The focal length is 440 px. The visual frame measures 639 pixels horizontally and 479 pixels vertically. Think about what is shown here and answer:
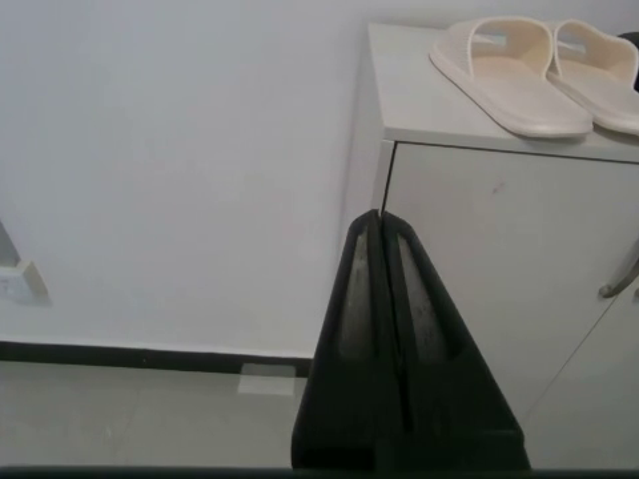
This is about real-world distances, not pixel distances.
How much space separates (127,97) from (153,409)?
0.68 metres

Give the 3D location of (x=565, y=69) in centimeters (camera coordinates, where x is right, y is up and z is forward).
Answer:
(23.7, 16.4, 40.1)

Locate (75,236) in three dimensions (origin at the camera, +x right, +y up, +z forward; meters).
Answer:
(-0.438, 0.006, 0.791)

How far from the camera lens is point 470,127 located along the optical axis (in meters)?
0.33

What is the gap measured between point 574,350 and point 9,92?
2.754 ft

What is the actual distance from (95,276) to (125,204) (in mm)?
201

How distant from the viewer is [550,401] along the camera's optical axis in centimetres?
58.2

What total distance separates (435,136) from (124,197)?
1.934 ft

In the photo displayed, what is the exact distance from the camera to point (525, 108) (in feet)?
1.09

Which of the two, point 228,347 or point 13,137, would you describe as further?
point 228,347

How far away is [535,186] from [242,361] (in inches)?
32.24

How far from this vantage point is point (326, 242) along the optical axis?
2.574 ft

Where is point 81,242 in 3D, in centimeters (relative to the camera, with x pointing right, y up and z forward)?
(-43.2, -0.6, 80.2)

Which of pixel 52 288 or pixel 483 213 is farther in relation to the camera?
pixel 52 288

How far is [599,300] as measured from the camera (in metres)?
0.44

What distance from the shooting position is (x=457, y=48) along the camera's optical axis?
1.290 ft

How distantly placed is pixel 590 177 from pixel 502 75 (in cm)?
12.1

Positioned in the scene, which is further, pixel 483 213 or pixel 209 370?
pixel 209 370

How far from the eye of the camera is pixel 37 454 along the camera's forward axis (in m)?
0.89

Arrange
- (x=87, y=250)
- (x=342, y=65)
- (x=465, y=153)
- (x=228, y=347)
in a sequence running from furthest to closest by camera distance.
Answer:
1. (x=228, y=347)
2. (x=87, y=250)
3. (x=342, y=65)
4. (x=465, y=153)

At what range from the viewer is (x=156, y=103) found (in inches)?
25.16

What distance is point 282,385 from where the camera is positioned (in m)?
1.02

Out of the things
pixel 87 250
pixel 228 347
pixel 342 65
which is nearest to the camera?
pixel 342 65
